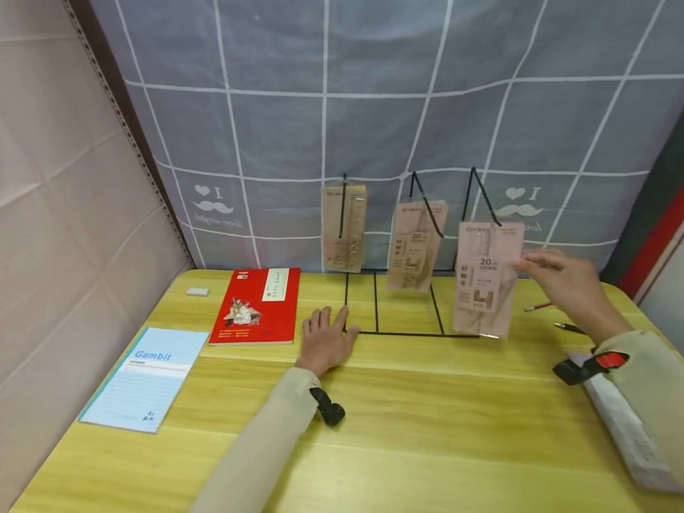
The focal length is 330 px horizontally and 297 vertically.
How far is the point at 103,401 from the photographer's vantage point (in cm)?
53.5

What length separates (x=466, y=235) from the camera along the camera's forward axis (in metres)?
0.514

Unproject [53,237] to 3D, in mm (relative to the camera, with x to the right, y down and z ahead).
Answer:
(-436, -31, 470)

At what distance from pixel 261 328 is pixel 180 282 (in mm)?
294

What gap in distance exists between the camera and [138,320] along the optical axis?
705mm

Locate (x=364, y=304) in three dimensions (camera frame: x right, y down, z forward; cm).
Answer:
(4.8, 11.4, 71.2)

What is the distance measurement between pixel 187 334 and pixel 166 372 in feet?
0.296

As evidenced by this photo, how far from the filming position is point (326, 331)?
62.1cm

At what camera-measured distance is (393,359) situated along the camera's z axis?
594 millimetres

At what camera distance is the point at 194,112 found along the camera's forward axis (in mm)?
555

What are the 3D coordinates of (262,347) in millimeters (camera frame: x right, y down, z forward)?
(-152, 194, 628)

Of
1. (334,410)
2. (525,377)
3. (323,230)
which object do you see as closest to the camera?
(334,410)

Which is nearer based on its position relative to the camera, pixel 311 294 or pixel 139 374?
pixel 139 374

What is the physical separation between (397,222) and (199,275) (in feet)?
1.726

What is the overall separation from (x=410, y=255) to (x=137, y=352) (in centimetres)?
56.2

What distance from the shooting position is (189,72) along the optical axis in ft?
1.680

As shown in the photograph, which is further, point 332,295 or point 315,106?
point 332,295

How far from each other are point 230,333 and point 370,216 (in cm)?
41.0

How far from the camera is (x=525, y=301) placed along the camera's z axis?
2.354ft

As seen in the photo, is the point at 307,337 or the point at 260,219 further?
the point at 260,219

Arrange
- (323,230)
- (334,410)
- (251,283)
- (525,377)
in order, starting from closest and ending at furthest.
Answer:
(334,410), (525,377), (323,230), (251,283)

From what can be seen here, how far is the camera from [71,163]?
20.27 inches

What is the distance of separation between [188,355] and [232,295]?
17.1 cm
